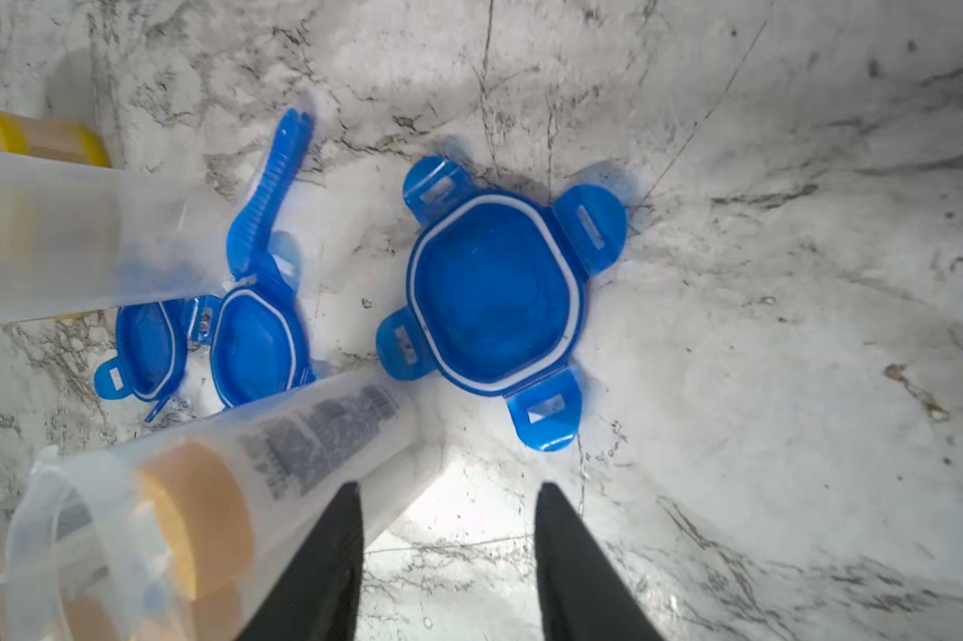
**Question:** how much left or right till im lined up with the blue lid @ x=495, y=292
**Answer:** Right 1.9 centimetres

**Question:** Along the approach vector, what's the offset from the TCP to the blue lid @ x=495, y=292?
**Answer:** Roughly 11.8 centimetres

